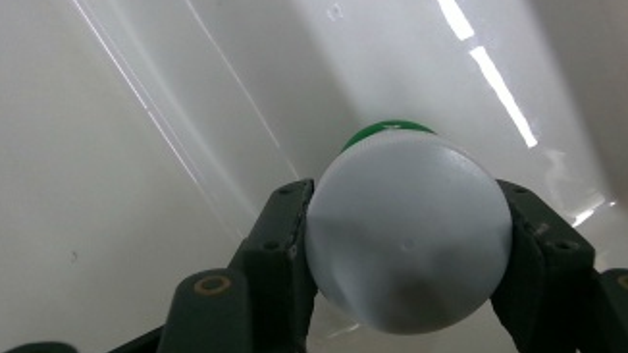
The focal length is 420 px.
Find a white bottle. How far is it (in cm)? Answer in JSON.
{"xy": [405, 236], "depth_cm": 8.2}
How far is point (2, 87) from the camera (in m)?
0.12
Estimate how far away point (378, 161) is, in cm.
8.0
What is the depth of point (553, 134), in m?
0.14
